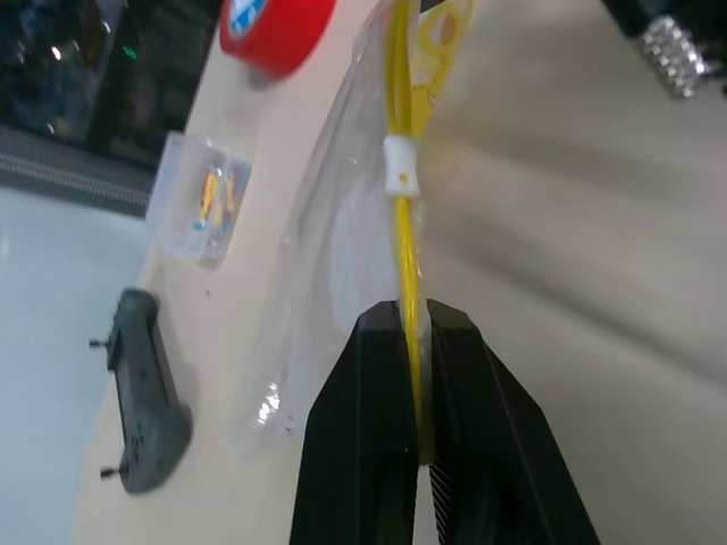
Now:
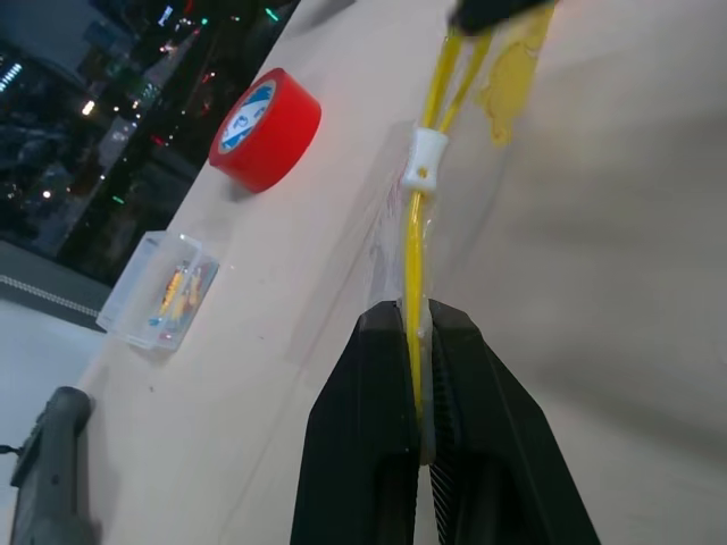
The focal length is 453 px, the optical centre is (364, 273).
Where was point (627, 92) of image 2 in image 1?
out of view
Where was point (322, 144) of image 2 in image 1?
[345, 19]
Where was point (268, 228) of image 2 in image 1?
[296, 127]
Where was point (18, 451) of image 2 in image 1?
[106, 345]
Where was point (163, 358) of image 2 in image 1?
[213, 263]
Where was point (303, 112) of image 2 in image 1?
out of view
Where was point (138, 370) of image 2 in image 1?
[191, 273]
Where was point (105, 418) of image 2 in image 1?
[171, 315]
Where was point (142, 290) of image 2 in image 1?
[179, 193]
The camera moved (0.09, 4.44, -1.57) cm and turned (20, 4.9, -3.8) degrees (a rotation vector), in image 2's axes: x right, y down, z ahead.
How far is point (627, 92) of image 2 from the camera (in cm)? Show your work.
In image 1: out of view, so can't triangulate
Depth ≈ 18.6 cm
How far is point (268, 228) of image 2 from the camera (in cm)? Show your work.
In image 1: (296, 127)
Lens distortion: small
Without the rotation = (296, 127) rotated by (-20, -4.9, 3.8) degrees = (264, 284)
Parallax in y = 284 - 228 = 56 px
Pixels from centre = 284 - 273 = 11 px
Depth = (focal length * move down - pixels from centre * move ahead) / parallax = (453 * 4.44 - 11 * (-1.57)) / 56 = (2011.32 - (-17.27)) / 56 = 2028.59 / 56 = 36.2 cm
